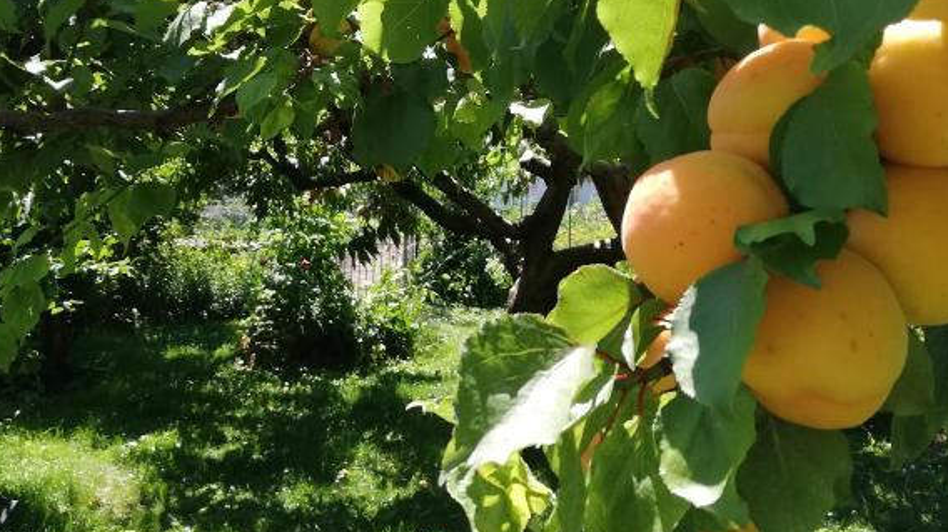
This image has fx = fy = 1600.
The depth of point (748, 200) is 437 millimetres.
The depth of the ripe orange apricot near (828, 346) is 427 millimetres.
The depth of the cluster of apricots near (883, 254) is 449 millimetres.
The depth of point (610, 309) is 487 millimetres.
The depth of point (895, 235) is 447 millimetres.
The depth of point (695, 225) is 436 millimetres.
